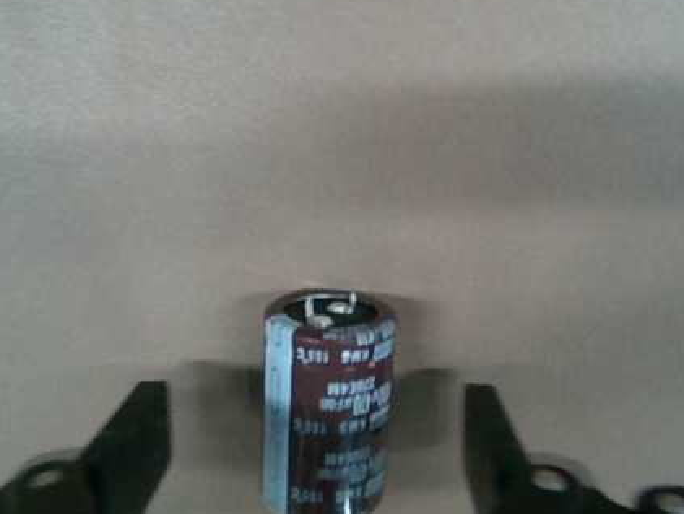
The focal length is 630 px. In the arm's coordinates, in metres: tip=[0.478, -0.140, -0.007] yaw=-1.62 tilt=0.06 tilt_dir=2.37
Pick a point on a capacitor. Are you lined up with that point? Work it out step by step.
Capacitor: pixel (330, 412)
Going straight down, the gripper lands at: (315, 429)
Error right in the image ~ 0.007 m
Error up in the image ~ 0.018 m
Image right, in the arm's axes = (cos(yaw), sin(yaw)) = (cos(-1.62), sin(-1.62)) = (-0.049, -0.999)
Image up, in the arm's axes = (-sin(yaw), cos(yaw)) = (0.999, -0.049)
Move = error right * image right + error up * image up = 0.007 * (-0.049, -0.999) + 0.018 * (0.999, -0.049) = (0.018, -0.008) m
Target = tip + move = (0.478, -0.140) + (0.018, -0.008) = (0.496, -0.148) m
Distance to move = sqrt(0.018**2 + (-0.008)**2) = 0.01970 m
Lined up (within 0.02 m)? 0.01970 < 0.02, so yes
